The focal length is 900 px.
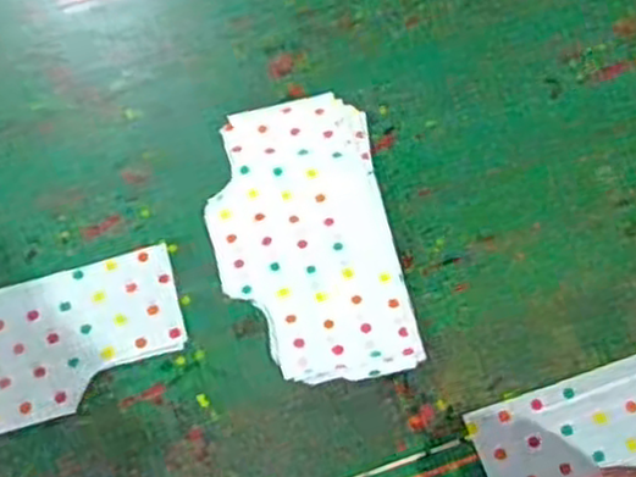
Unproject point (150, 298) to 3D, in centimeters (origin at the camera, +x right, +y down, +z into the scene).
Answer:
(-14.4, 5.3, 81.9)

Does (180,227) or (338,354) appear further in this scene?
(180,227)

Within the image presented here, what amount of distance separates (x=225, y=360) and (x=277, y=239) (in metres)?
0.12

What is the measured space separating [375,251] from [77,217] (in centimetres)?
28.8

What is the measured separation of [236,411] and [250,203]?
20.2 cm

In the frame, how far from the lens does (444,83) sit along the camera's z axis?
923mm

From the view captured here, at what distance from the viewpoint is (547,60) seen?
912mm

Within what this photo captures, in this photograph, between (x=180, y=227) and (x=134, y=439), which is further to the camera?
(x=180, y=227)

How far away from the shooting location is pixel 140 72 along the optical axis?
98.3 cm

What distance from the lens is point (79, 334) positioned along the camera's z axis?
0.81 m

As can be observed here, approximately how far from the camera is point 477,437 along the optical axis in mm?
705

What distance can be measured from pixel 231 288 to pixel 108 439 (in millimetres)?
160

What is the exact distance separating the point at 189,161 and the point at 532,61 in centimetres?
35.8

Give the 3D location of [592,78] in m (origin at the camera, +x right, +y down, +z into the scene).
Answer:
(0.274, -0.160, 0.884)

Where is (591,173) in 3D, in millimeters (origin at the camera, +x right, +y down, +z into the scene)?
(267, -64, 860)

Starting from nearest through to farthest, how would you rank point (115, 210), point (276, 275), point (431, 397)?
point (431, 397)
point (276, 275)
point (115, 210)

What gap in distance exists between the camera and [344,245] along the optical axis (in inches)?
31.62

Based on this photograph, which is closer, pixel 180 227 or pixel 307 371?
pixel 307 371

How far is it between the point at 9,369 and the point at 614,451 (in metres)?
0.51

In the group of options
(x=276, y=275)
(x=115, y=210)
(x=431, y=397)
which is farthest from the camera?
(x=115, y=210)

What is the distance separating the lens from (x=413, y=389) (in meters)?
0.73

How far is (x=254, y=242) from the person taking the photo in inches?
32.51

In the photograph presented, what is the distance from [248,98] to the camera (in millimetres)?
931
